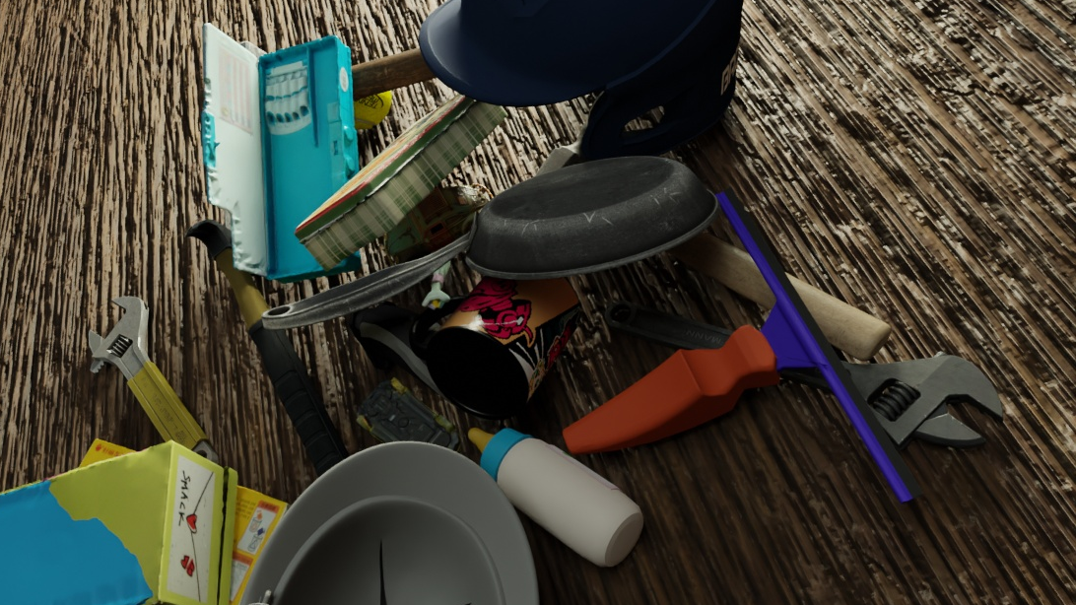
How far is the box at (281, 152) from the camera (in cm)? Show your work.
Endpoints: (278, 50), (281, 281)
Physical size ~ 21.0 cm
Apparent size = sqrt((281 - 278)**2 + (281 - 50)**2) = 231 px
Focal length ~ 900 px
Distance from the camera = focal length * physical size / apparent size = 900 * 21.0 / 231 = 81.8 cm
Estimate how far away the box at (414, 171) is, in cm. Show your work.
Endpoints: (316, 260), (493, 104)
Physical size ~ 20.6 cm
Apparent size = sqrt((493 - 316)**2 + (260 - 104)**2) = 236 px
Distance from the camera = focal length * physical size / apparent size = 900 * 20.6 / 236 = 78.6 cm
